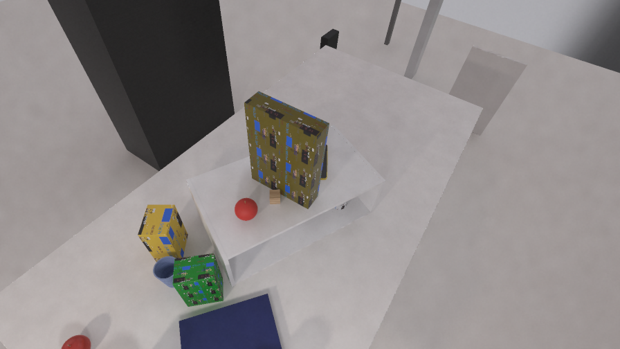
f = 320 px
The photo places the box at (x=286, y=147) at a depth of 756 mm.
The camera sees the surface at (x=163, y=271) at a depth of 891 mm.
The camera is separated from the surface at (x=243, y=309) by 858 mm.
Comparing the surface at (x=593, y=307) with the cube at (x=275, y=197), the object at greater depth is the surface at (x=593, y=307).
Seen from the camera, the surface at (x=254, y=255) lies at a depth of 969 mm.
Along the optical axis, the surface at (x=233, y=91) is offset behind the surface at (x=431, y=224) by 729 mm.
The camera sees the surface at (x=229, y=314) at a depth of 848 mm.
